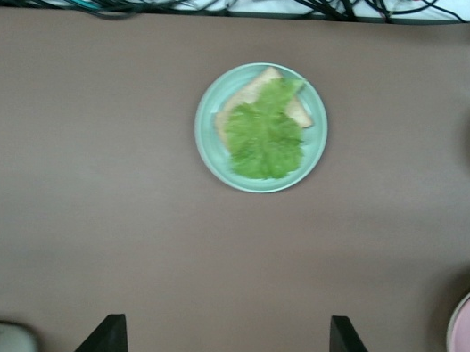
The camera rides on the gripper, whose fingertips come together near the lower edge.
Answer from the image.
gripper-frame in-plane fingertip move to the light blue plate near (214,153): 5 cm to the left, then 11 cm up.
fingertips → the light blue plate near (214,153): 40 cm.
